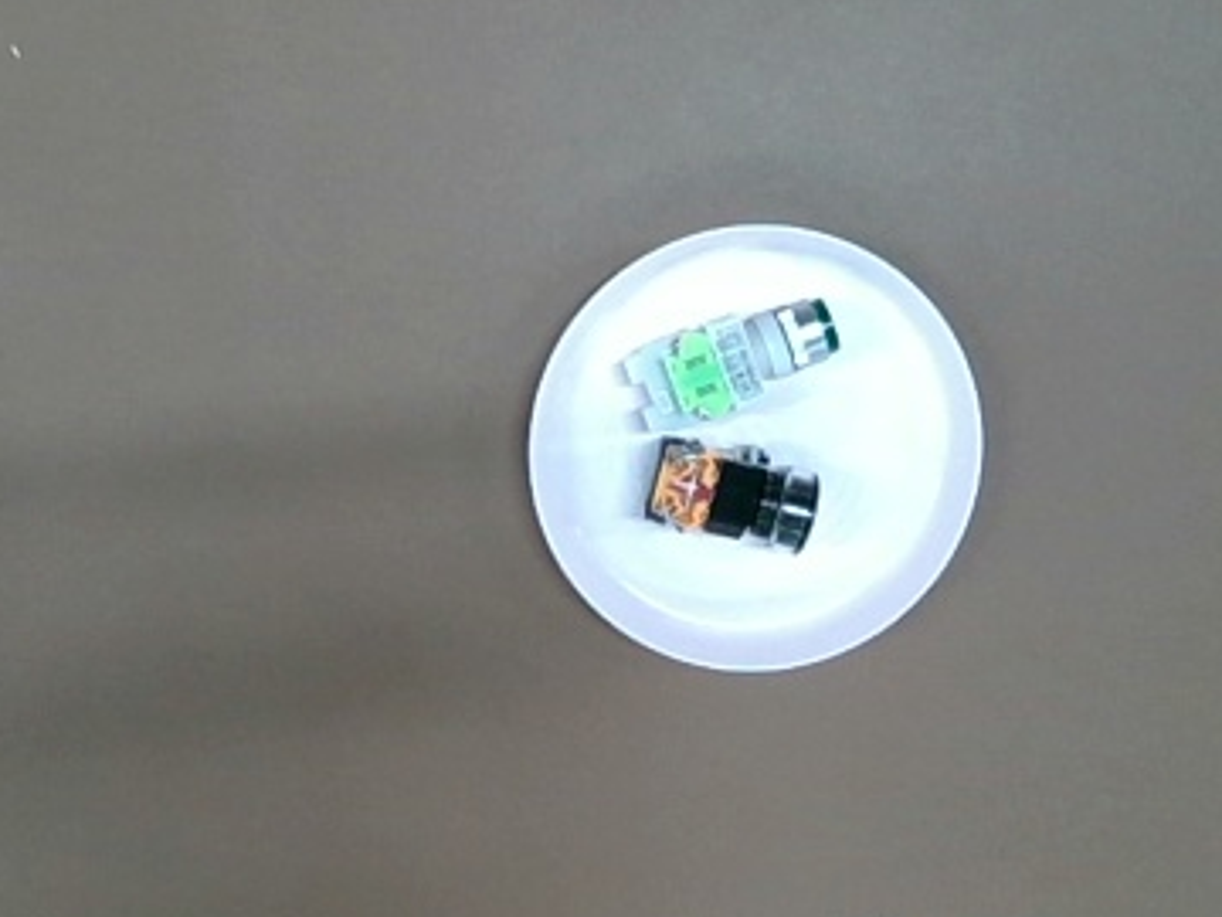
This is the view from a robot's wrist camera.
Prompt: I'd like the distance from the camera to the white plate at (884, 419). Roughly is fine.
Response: 549 millimetres

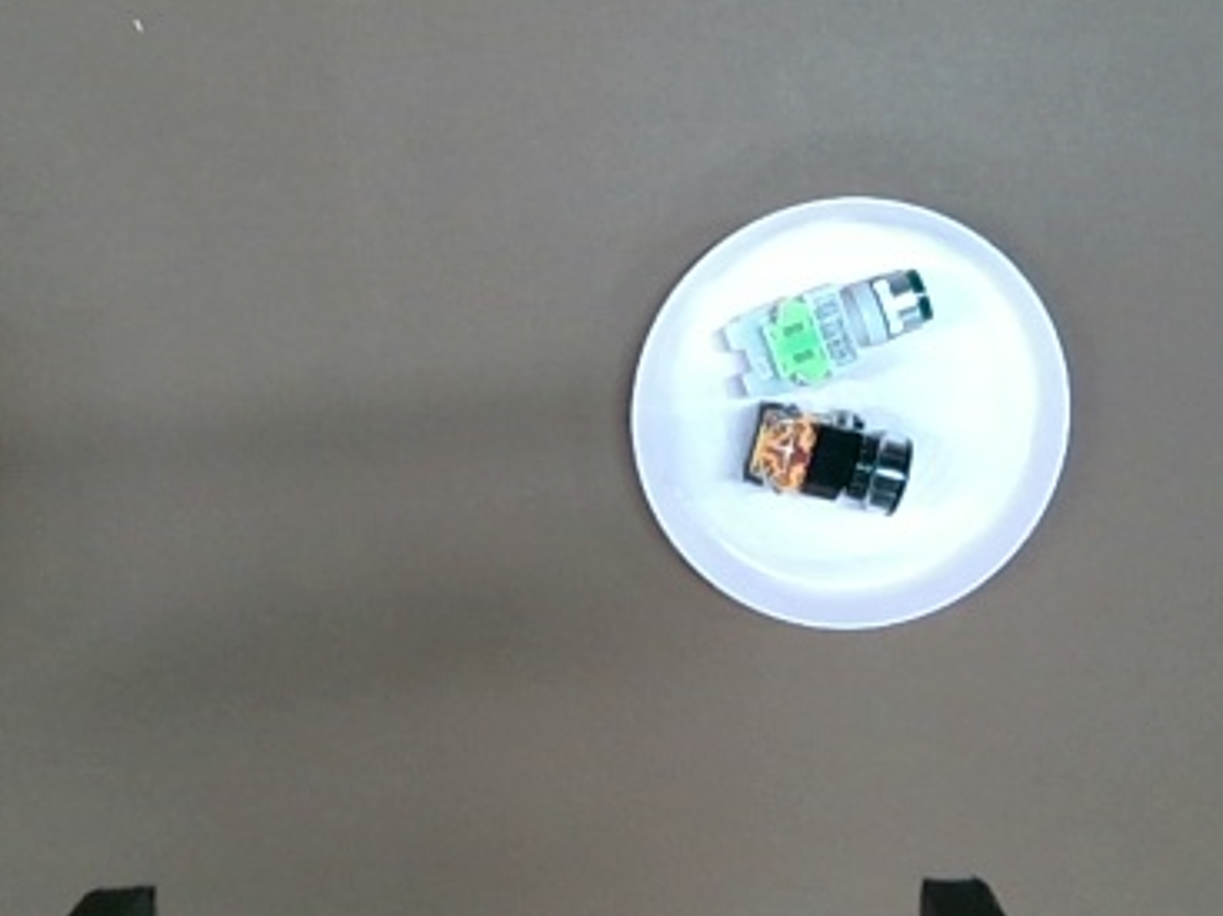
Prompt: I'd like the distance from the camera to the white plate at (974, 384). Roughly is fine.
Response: 558 millimetres

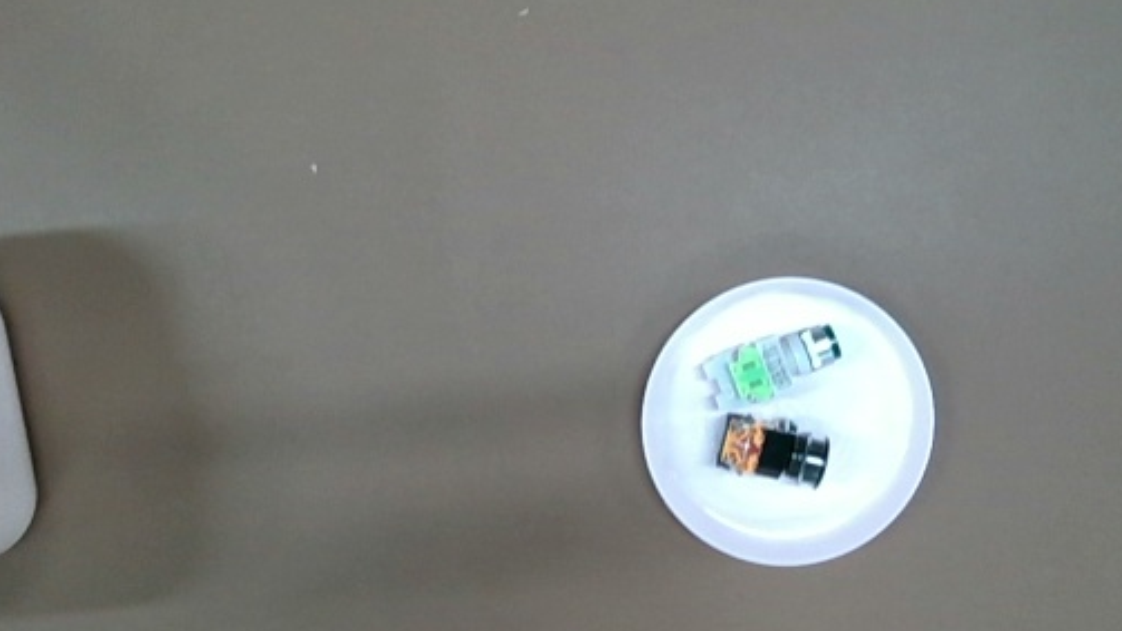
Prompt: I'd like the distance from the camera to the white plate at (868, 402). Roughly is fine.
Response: 559 millimetres

